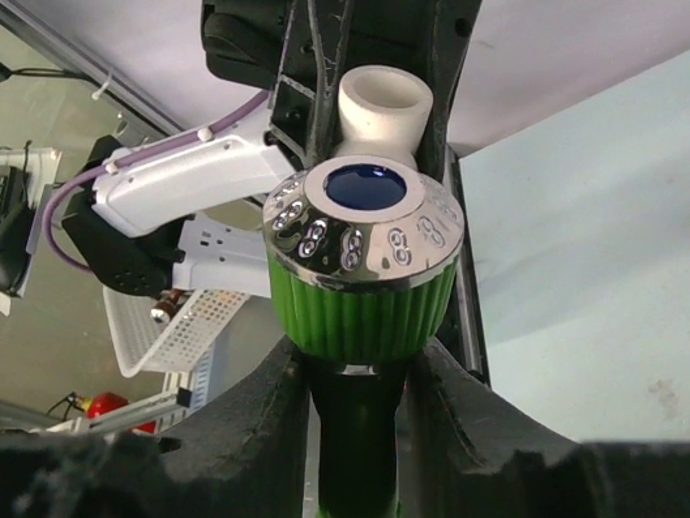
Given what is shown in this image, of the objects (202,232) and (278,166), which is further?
(202,232)

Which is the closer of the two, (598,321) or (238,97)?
(598,321)

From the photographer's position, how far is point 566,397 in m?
0.55

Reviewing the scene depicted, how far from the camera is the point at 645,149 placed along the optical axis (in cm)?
62.5

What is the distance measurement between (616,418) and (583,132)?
1.173 feet

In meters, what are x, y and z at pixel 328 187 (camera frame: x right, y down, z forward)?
(-0.003, -0.014, 0.106)

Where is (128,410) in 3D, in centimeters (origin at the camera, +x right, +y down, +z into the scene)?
(-37.8, 26.5, 98.7)

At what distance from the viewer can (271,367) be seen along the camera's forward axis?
109mm

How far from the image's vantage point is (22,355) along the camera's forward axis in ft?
6.01

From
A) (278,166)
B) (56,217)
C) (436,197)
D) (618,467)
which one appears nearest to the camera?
(618,467)

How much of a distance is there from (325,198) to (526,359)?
546 mm

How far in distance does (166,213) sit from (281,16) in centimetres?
20.8

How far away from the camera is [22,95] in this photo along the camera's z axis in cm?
84.6

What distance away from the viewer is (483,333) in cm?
64.6

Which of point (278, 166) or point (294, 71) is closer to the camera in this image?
point (294, 71)

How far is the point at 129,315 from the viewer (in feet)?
3.37

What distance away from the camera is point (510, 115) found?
0.80m

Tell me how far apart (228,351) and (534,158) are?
0.56 meters

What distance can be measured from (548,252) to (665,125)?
19.3 centimetres

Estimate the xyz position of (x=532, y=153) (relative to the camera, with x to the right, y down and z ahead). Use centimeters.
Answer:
(24.5, -13.8, 72.7)

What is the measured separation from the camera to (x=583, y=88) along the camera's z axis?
75.6 centimetres

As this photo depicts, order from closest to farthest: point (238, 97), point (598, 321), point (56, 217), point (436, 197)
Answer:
point (436, 197)
point (56, 217)
point (598, 321)
point (238, 97)

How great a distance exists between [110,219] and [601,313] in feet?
1.57
